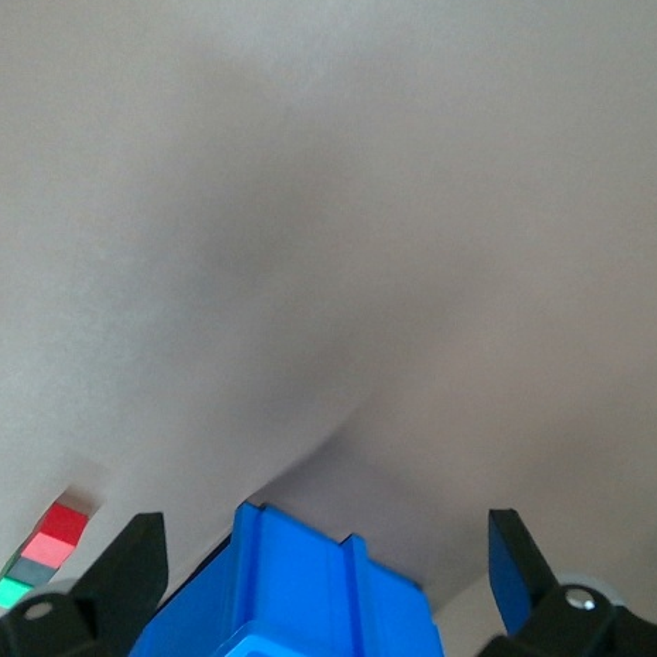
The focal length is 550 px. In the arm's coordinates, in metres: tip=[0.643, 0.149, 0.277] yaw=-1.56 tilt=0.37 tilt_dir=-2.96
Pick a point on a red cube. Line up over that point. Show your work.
Red cube: at (65, 523)
Where the gripper would land: (321, 230)
Offset right in the image ≈ -0.243 m
Offset up in the image ≈ -0.259 m
Image right, in the arm's axes = (cos(yaw), sin(yaw)) = (cos(-1.56), sin(-1.56)) = (0.011, -1.000)
Image up, in the arm's axes = (-sin(yaw), cos(yaw)) = (1.000, 0.011)
Move = offset right × image right + offset up × image up = -0.243 × (0.011, -1.000) + (-0.259) × (1.000, 0.011) = (-0.262, 0.240) m
Goal = tip + move = (0.643, 0.149) + (-0.262, 0.240) = (0.381, 0.389) m
Length of the move = √((-0.262)² + 0.240²) = 0.355 m
Lined up before the move (within 0.02 m)? 0.355 ≥ 0.02, so no
